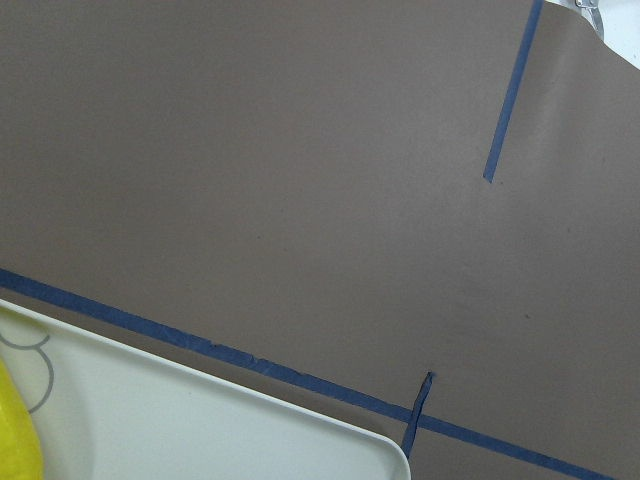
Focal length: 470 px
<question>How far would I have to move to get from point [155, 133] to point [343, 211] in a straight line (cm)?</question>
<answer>14.3 cm</answer>
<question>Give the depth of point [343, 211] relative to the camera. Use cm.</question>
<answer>35.2 cm</answer>
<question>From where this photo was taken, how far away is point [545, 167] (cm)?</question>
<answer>42.3 cm</answer>
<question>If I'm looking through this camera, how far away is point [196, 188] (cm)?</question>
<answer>31.7 cm</answer>
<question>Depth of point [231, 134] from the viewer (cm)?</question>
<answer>32.8 cm</answer>
